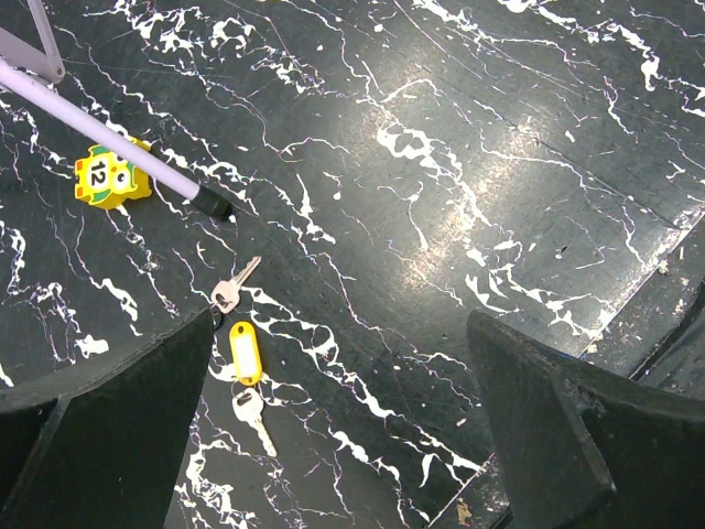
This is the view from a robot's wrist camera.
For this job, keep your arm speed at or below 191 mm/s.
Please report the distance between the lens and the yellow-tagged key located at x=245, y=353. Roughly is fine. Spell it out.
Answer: Thirty-three centimetres.
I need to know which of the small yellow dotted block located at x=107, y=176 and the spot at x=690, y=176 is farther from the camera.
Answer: The small yellow dotted block located at x=107, y=176.
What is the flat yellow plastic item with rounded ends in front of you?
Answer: A key tag
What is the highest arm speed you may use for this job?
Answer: 191 mm/s
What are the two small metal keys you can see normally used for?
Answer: Opening locks
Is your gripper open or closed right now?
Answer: Open
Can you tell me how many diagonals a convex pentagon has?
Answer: A convex pentagon has five diagonals.
